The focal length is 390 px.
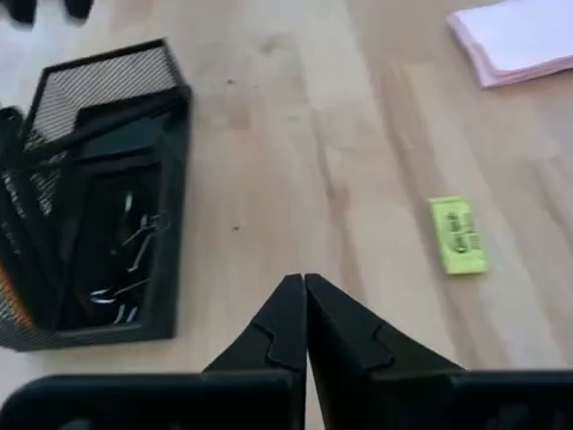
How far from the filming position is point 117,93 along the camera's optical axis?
0.315 meters

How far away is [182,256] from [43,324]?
0.276ft

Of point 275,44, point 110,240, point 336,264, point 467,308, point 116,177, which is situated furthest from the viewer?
point 275,44

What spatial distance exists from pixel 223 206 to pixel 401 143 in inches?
4.76

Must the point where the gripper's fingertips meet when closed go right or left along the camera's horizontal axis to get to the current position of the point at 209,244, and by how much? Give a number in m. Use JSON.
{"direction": "left", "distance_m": 0.052}

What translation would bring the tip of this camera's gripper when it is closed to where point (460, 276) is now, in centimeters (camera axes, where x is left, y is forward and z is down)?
(-8.6, 9.5, 1.2)

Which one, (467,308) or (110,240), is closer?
(467,308)

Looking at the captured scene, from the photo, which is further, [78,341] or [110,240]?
[110,240]

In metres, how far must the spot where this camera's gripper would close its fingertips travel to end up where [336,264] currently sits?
0.112

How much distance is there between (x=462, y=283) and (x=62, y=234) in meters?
0.238

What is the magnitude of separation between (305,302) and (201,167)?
0.204 metres

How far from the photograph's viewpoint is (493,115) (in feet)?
0.818

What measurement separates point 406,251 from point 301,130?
111 mm

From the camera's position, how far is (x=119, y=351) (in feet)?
0.707

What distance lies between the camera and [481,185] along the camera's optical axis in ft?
0.746

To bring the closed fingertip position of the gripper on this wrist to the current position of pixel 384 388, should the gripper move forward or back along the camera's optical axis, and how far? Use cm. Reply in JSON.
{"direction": "back", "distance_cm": 5.8}

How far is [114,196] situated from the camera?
26.2 cm

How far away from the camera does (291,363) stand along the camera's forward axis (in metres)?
0.060

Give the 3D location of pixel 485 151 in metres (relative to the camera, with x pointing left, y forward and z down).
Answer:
(-0.119, 0.238, -0.038)

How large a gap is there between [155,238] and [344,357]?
0.185m

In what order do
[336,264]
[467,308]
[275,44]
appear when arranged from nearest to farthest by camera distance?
[467,308] → [336,264] → [275,44]

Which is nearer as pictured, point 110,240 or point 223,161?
point 110,240

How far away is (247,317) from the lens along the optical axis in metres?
0.213

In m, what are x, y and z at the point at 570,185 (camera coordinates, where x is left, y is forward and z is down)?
(-0.154, 0.218, -0.016)

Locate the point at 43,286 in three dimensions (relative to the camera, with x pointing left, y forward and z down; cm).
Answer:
(14.0, 21.3, 4.1)

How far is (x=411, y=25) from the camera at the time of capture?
0.994ft

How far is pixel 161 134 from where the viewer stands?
0.960ft
